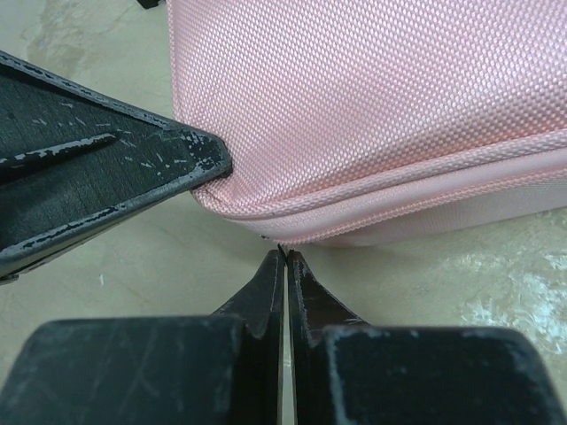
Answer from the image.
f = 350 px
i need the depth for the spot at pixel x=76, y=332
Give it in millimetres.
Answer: Close to 33 millimetres.
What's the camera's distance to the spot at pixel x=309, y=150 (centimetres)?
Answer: Looks like 11.1 centimetres.
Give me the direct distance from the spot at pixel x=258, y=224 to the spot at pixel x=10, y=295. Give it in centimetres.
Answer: Looks like 24.9 centimetres.
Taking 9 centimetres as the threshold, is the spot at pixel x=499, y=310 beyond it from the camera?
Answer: yes
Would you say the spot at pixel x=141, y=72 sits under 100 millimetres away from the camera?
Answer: no
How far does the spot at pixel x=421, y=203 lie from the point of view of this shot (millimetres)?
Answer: Close to 104 millimetres.
